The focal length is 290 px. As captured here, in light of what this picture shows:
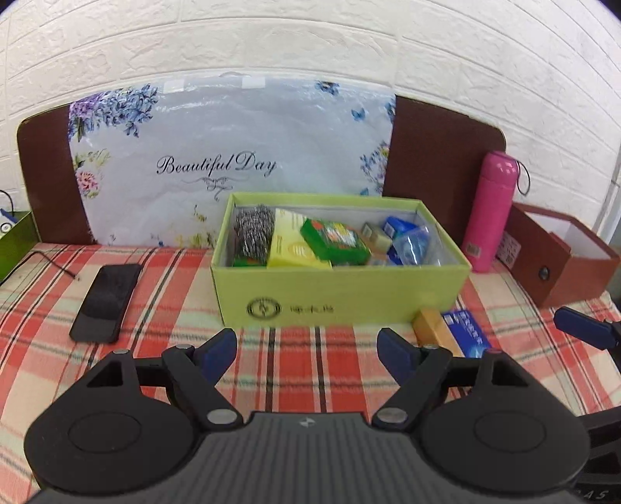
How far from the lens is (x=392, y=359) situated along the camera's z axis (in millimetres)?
120

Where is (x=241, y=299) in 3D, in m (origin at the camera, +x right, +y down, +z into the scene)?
(-0.066, 0.037, 0.283)

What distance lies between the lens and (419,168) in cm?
39.1

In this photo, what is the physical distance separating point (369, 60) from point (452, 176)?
21.8 centimetres

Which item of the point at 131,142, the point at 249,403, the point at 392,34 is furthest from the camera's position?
the point at 131,142

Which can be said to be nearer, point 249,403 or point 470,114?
point 249,403

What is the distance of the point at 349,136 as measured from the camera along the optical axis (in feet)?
1.179

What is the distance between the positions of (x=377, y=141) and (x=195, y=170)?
258 mm

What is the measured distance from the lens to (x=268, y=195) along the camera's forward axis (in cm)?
38.6

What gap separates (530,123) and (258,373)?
0.587m

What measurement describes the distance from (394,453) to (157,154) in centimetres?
42.4

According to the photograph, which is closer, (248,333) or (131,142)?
(248,333)

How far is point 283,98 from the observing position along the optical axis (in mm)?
325

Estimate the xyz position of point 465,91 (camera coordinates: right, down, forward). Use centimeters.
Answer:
(24.4, -26.3, 33.8)

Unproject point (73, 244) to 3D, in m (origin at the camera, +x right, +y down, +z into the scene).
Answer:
(-0.445, -0.034, 0.419)

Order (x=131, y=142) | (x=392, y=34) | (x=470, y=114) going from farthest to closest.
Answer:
(x=470, y=114) > (x=131, y=142) > (x=392, y=34)

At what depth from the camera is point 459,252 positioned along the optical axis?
0.312 meters

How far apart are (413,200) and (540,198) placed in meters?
0.336

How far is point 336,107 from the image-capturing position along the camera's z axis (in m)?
0.336

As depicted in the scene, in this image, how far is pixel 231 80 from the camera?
0.308m

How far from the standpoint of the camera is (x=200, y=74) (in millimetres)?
310

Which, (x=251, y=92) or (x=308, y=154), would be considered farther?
(x=308, y=154)

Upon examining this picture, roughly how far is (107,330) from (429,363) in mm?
335
